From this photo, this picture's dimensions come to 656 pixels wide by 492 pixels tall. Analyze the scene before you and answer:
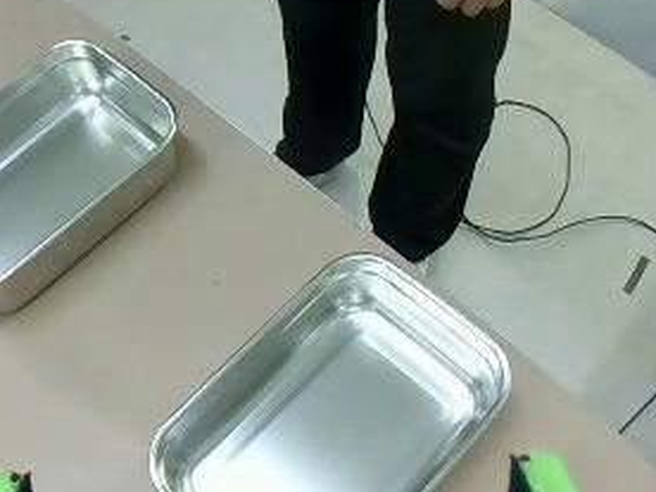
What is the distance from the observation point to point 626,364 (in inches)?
57.62

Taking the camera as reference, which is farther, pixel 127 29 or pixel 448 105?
pixel 127 29

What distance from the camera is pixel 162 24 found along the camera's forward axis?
6.137 ft

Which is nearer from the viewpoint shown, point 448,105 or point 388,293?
point 388,293

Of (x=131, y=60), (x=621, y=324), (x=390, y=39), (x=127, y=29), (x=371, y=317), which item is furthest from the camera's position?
(x=127, y=29)

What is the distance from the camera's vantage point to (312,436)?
0.503 meters

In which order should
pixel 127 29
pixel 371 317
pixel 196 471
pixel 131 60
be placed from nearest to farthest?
pixel 196 471, pixel 371 317, pixel 131 60, pixel 127 29

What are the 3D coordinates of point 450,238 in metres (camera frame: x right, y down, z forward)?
(0.228, -0.013, 1.586)

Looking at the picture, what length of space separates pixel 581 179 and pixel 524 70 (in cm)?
29.0

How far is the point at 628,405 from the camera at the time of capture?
142.4 centimetres

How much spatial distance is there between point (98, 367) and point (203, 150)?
0.173 metres

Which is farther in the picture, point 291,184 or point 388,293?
point 291,184

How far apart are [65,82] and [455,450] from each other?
375 mm

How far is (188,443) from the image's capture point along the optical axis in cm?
47.2

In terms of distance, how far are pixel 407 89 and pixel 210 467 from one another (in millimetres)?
743

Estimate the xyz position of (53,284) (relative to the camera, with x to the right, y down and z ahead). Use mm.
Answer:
(-181, 25, 549)

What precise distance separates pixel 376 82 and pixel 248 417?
138.4cm

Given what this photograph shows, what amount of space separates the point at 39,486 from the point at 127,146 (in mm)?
248

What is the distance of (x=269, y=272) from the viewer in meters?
0.556

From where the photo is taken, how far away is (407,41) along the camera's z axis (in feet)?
3.398

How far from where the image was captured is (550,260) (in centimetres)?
156.2

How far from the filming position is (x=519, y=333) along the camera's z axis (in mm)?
1492

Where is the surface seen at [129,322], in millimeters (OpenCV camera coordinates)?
(-126, 49, 537)
